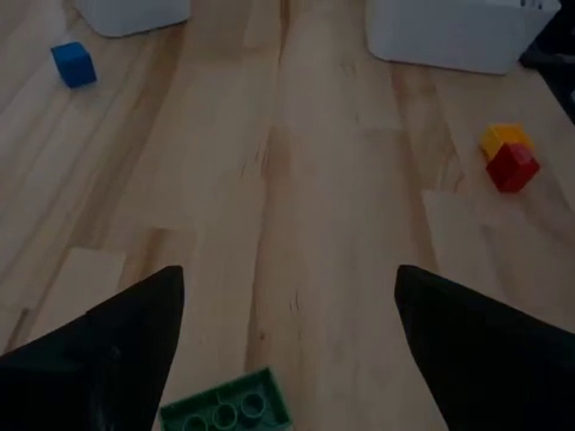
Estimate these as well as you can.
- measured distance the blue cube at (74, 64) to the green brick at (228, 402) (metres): 0.346
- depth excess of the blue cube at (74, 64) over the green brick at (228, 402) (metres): 0.165
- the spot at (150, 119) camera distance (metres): 0.366
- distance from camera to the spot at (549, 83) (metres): 0.503
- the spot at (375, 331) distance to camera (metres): 0.265
